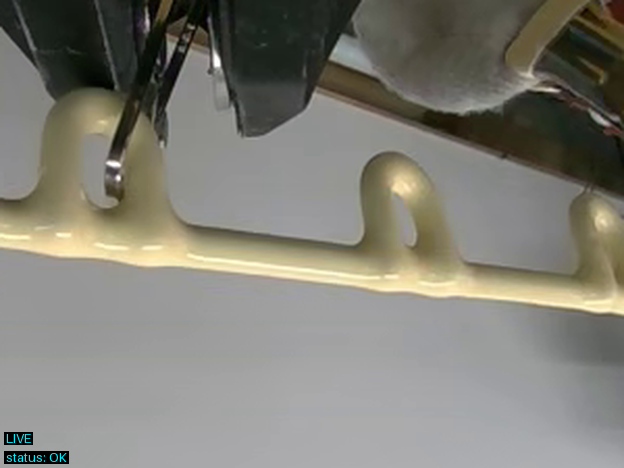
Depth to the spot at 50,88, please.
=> 8.0 cm.
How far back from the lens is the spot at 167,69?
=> 8.6 cm.
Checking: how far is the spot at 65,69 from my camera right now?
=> 7.7 cm.
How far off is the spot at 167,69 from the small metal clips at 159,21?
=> 0.6 cm.
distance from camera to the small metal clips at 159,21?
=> 8.2 cm.
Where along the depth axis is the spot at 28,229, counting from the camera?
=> 7.5 cm.
